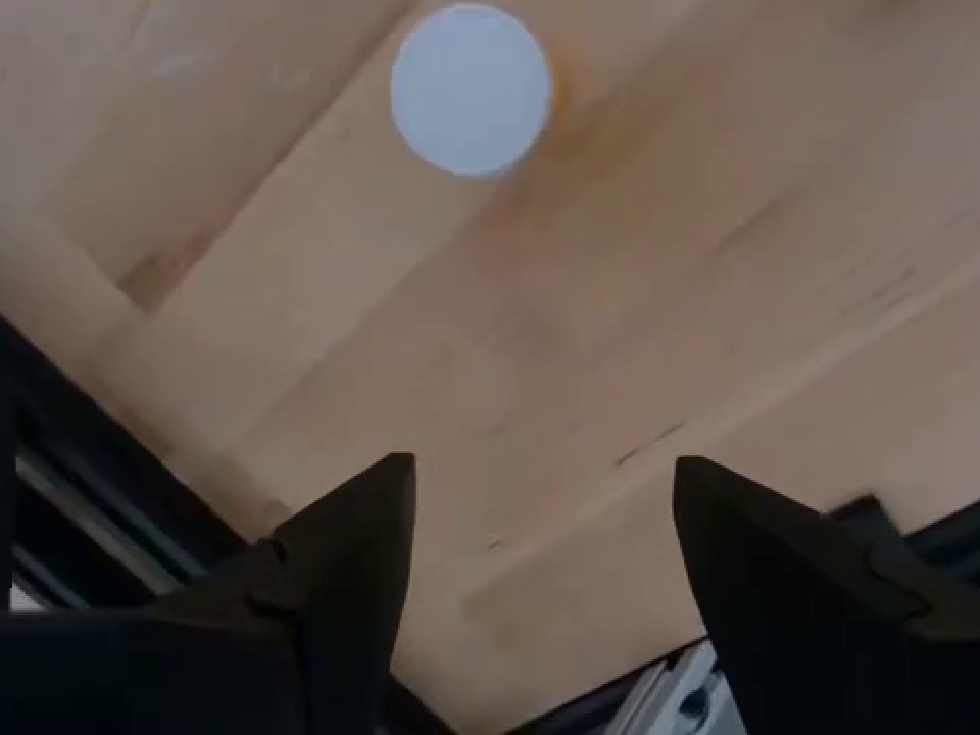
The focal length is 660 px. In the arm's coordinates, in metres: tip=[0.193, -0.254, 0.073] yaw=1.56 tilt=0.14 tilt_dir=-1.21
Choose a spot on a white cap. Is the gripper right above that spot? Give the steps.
White cap: pixel (472, 90)
Where the gripper would land: (569, 312)
Gap right in the image ~ -0.018 m
Gap up in the image ~ 0.061 m
Image right, in the arm's axes = (cos(yaw), sin(yaw)) = (cos(1.56), sin(1.56)) = (0.011, 1.000)
Image up, in the arm's axes = (-sin(yaw), cos(yaw)) = (-1.000, 0.011)
Move = gap right * image right + gap up * image up = -0.018 * (0.011, 1.000) + 0.061 * (-1.000, 0.011) = (-0.061, -0.017) m
Goal = tip + move = (0.193, -0.254) + (-0.061, -0.017) = (0.132, -0.271) m
Distance to move = sqrt((-0.061)**2 + (-0.017)**2) = 0.063 m
Lined up (within 0.02 m)? 0.063 >= 0.02, so no
